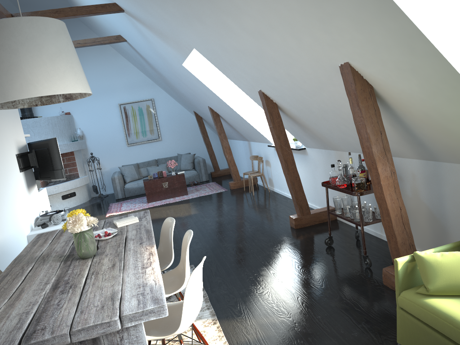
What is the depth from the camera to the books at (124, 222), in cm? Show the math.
Edge pixels: (115, 224), (137, 217)
Real size across the view: about 22.9 cm
Size in the image = sqrt((137 - 115)^2 + (224 - 217)^2) = 23 px
Focal length: about 400 px
Distance = focal length * real size / size in the image = 400 * 22.9 / 23 = 398.3 cm
